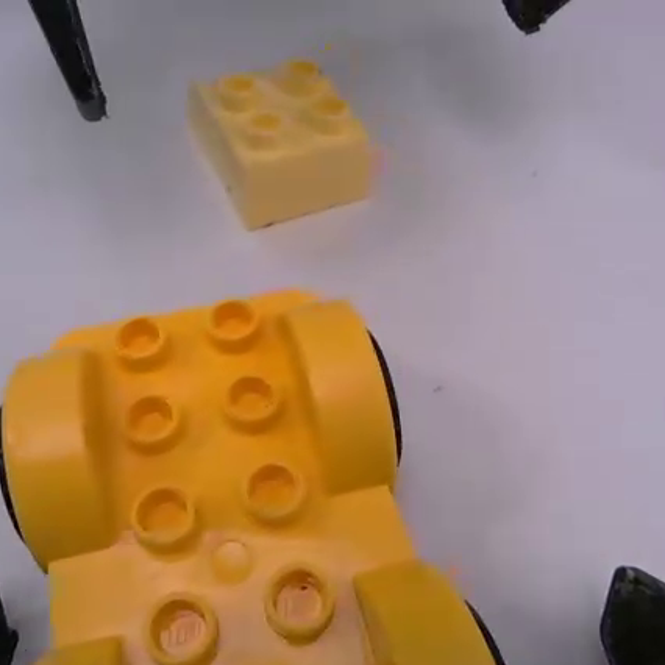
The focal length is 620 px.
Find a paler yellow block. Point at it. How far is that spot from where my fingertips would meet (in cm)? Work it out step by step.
Where the fingertips would meet: pixel (306, 606), depth ≈ 9.5 cm
Paler yellow block: pixel (288, 147), depth ≈ 14.0 cm
Forward = object depth - fingertip depth = 14.0 - 9.5 = 4.5 cm
Right of the fingertips ≈ -0.4 cm
Down from the fingertips ≈ -8.9 cm
Total distance = sqrt(forward^2 + right^2 + down^2) = sqrt(4.5^2 + (-0.4)^2 + (-8.9)^2) = 10.0 cm
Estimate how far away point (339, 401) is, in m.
0.092
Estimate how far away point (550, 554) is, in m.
0.109
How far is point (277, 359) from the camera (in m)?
0.105
